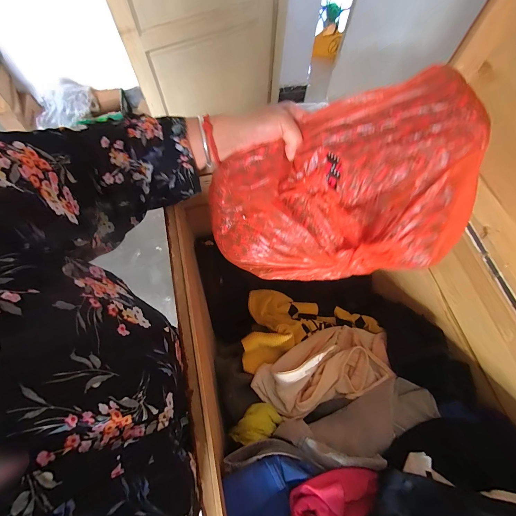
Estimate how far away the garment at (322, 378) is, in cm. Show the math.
Edges: (250, 386), (385, 337)
Real span ≈ 26.9 cm
Span in the image = √((385 − 250)² + (386 − 337)²) = 144 px
Focal length ≈ 270 px
Distance from the camera = focal length × real span ÷ span in the image = 270 × 26.9 ÷ 144 = 50.4 cm
